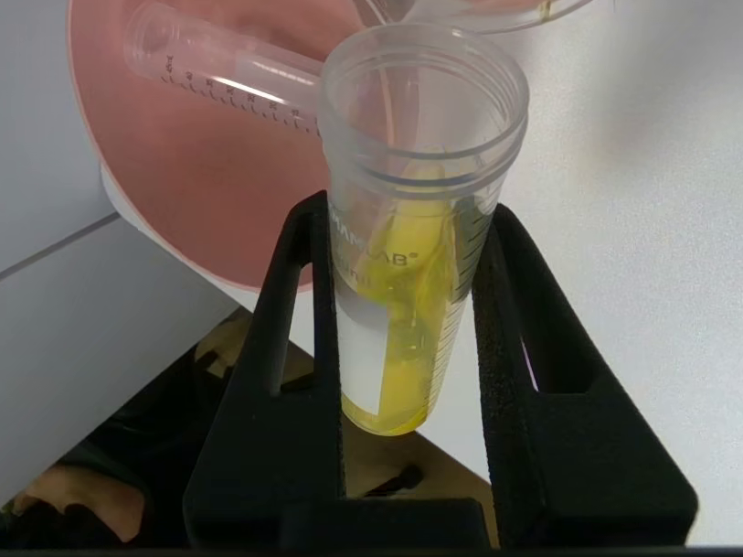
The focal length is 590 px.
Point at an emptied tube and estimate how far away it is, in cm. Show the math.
Position in the image: (188, 53)
Edges: (216, 100), (239, 34)
Size in pixels = √((239 − 216)² + (100 − 34)²) = 70 px
True size ≈ 2.8 cm
Depth = focal length × true size ÷ size in pixels = 590 × 2.8 ÷ 70 = 23.6 cm
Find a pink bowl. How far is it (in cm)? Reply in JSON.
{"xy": [213, 170], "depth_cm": 28.0}
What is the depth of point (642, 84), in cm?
20.8
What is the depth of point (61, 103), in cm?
33.0
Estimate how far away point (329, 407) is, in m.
0.079
